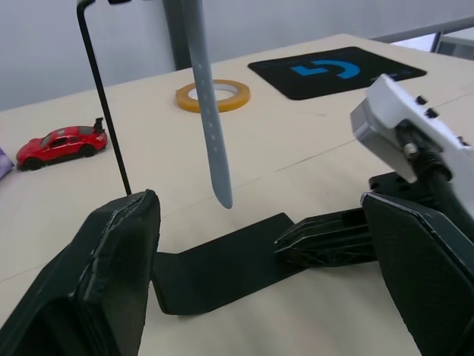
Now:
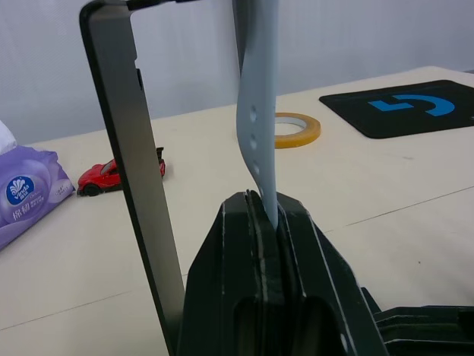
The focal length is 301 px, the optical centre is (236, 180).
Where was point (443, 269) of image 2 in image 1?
[343, 195]
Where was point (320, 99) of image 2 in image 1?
[249, 65]
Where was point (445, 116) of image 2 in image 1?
[352, 79]
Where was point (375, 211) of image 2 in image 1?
[296, 159]
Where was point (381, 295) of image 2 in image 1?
[298, 215]
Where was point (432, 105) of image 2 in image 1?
[342, 69]
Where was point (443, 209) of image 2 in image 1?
[346, 153]
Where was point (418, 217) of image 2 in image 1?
[328, 160]
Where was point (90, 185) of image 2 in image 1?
[30, 160]
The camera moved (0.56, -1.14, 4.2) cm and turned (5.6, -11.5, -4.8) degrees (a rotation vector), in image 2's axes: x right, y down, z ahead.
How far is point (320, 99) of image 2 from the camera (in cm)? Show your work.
In image 1: (249, 65)
Lens distortion: small
Without the rotation = (249, 65) rotated by (-5.6, 11.5, 4.8) degrees = (318, 99)
Disparity in x = 318 − 320 = -2 px, too small to triangulate
Estimated depth ≈ 58.3 cm
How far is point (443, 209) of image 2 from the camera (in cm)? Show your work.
In image 1: (346, 153)
Lens distortion: too large to triangulate
Estimated depth ≈ 25.4 cm
